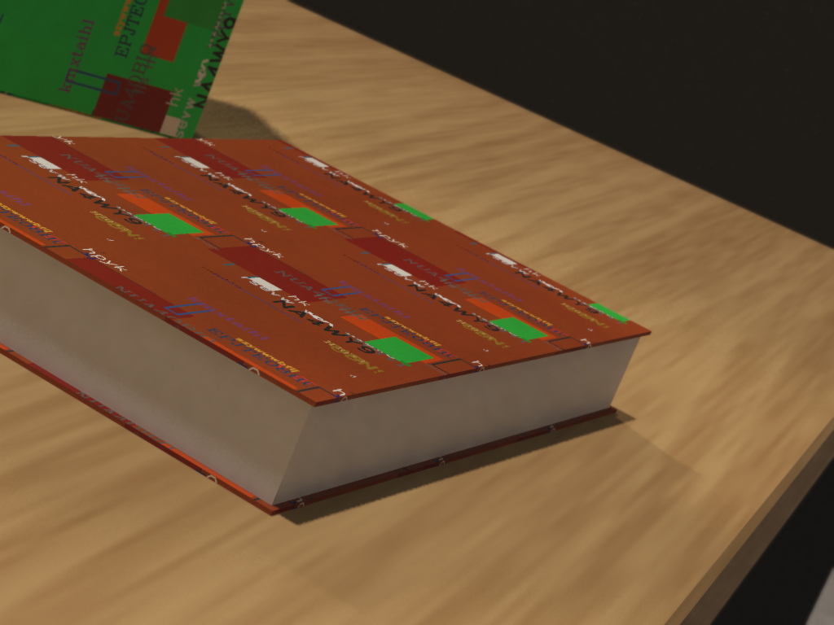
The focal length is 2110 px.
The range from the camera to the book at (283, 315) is 421 mm.
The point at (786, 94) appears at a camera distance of 927 mm.
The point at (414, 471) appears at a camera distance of 436 mm.
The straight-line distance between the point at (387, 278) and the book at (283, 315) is 63 mm.
